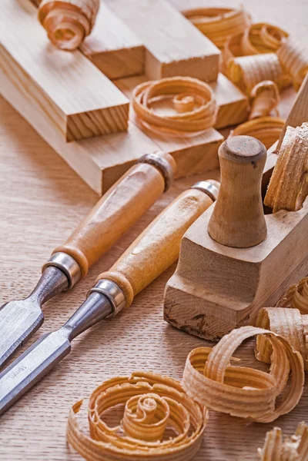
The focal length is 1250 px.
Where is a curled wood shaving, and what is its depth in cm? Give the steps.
Pixel: (140, 421)
Edge pixels: (68, 426), (208, 416)
Apparent span = √((208 − 68)² + (426 − 416)²) = 140 px
True span ≈ 6.7 cm
Depth = focal length × true span / apparent span = 1250 × 6.7 / 140 = 59.8 cm
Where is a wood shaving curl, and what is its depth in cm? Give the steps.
Pixel: (245, 380)
Edge pixels: (183, 374), (303, 380)
Apparent span = √((303 − 183)² + (380 − 374)²) = 120 px
True span ≈ 5.8 cm
Depth = focal length × true span / apparent span = 1250 × 5.8 / 120 = 60.4 cm
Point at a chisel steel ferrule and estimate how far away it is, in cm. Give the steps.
Pixel: (65, 266)
Edge pixels: (51, 255), (79, 279)
Apparent span = √((79 − 51)² + (279 − 255)²) = 37 px
True span ≈ 1.9 cm
Depth = focal length × true span / apparent span = 1250 × 1.9 / 37 = 64.2 cm
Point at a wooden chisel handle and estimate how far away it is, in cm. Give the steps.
Pixel: (158, 243)
Edge pixels: (119, 287), (212, 181)
Apparent span = √((212 − 119)² + (287 − 181)²) = 141 px
True span ≈ 7.6 cm
Depth = focal length × true span / apparent span = 1250 × 7.6 / 141 = 67.4 cm
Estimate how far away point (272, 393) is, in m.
0.602
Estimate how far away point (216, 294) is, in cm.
63.8
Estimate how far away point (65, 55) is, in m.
0.797
